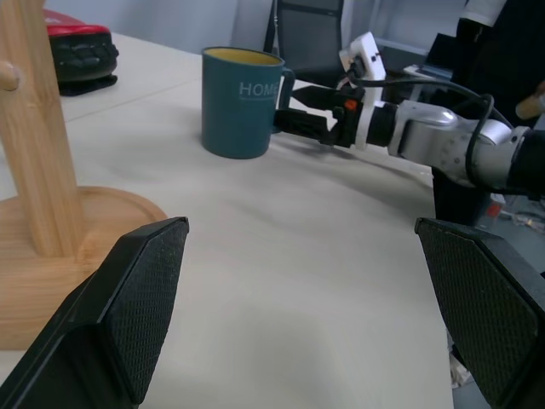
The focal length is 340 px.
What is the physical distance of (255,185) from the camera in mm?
311

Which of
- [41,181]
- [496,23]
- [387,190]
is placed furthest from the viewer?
[496,23]

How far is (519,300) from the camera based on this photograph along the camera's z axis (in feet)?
0.198

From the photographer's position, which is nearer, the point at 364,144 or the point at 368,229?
the point at 368,229

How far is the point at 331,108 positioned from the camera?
369 mm

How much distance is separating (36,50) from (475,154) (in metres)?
0.328

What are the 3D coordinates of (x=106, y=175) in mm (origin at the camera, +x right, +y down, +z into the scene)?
(-139, -25, 279)

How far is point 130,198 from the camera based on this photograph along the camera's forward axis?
239mm

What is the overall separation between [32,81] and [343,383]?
0.194 meters

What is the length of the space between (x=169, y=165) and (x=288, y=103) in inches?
6.29

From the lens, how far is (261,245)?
0.240 m

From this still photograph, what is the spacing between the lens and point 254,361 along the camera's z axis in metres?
0.165

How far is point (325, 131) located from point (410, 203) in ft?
0.380

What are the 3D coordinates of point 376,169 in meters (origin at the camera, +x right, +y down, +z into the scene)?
(0.120, -0.041, 0.389)

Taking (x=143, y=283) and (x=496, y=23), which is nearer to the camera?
(x=143, y=283)

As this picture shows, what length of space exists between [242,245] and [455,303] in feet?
0.554

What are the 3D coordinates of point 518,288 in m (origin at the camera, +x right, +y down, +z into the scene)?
(0.045, 0.015, 0.062)

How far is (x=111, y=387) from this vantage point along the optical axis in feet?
0.203

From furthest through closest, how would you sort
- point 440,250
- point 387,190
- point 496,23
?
point 496,23 → point 387,190 → point 440,250

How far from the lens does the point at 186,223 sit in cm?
9.8

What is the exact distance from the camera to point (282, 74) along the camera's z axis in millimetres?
330

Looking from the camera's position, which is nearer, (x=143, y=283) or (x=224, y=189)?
(x=143, y=283)

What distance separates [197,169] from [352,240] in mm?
156
